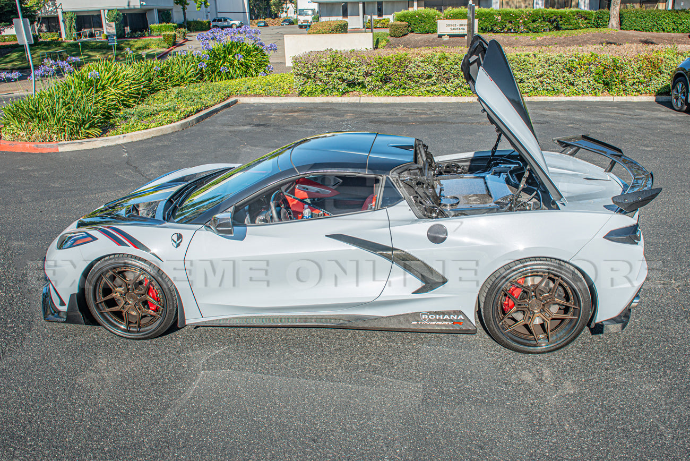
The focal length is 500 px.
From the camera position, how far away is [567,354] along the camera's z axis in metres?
3.52

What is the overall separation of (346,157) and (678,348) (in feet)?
8.89

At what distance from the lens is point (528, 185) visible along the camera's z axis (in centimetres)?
430

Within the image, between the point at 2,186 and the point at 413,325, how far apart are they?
285 inches

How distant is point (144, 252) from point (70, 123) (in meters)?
8.07

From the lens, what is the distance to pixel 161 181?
4.87 metres

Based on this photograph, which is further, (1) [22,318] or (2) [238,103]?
(2) [238,103]

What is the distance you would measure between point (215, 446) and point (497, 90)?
2.94 m

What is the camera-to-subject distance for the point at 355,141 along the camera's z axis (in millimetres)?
3984

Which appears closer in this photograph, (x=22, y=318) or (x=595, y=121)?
(x=22, y=318)

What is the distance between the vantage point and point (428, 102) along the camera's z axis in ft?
44.2

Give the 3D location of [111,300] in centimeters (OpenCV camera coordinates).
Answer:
(-175, 52, 372)

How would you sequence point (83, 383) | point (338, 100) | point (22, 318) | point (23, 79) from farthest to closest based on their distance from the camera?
1. point (23, 79)
2. point (338, 100)
3. point (22, 318)
4. point (83, 383)

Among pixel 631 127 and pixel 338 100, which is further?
pixel 338 100

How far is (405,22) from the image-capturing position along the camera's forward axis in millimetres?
41281

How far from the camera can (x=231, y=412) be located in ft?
9.98

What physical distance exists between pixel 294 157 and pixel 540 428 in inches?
96.1

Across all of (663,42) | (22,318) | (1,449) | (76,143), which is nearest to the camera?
(1,449)

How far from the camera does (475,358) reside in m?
3.49

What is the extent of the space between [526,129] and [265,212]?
194cm

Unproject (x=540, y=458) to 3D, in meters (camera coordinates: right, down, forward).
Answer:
(1.04, 1.22, 2.65)

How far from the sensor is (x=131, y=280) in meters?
3.59

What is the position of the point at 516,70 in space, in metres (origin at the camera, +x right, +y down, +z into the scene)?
(4.69, -4.38, 13.62)
